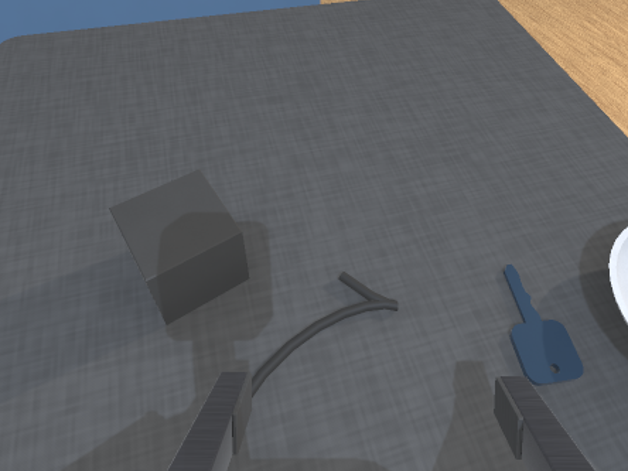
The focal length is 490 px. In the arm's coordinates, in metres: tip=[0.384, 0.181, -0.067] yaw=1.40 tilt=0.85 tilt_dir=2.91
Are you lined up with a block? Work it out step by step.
Block: pixel (183, 243)
Where the gripper would land if lowered vertically: (365, 410)
Error right in the image: about -0.073 m
Error up in the image: about 0.045 m
Image right, in the arm's axes = (cos(yaw), sin(yaw)) = (cos(1.40), sin(1.40)) = (0.170, 0.985)
Image up, in the arm's axes = (-sin(yaw), cos(yaw)) = (-0.985, 0.170)
Move = error right * image right + error up * image up = -0.073 * (0.170, 0.985) + 0.045 * (-0.985, 0.170) = (-0.057, -0.064) m
Goal = tip + move = (0.384, 0.181) + (-0.057, -0.064) = (0.327, 0.117) m
Distance to move = sqrt((-0.057)^2 + (-0.064)^2) = 0.086 m
Lined up (within 0.02 m)? 0.086 >= 0.02, so no
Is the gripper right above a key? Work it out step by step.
Key: pixel (541, 341)
Where the gripper would land if lowered vertically: (365, 410)
Error right in the image: about 0.074 m
Error up in the image: about 0.029 m
Image right, in the arm's axes = (cos(yaw), sin(yaw)) = (cos(1.40), sin(1.40)) = (0.170, 0.985)
Image up, in the arm's axes = (-sin(yaw), cos(yaw)) = (-0.985, 0.170)
Move = error right * image right + error up * image up = 0.074 * (0.170, 0.985) + 0.029 * (-0.985, 0.170) = (-0.016, 0.078) m
Goal = tip + move = (0.384, 0.181) + (-0.016, 0.078) = (0.368, 0.259) m
Distance to move = sqrt((-0.016)^2 + 0.078^2) = 0.080 m
Lined up (within 0.02 m)? 0.080 >= 0.02, so no
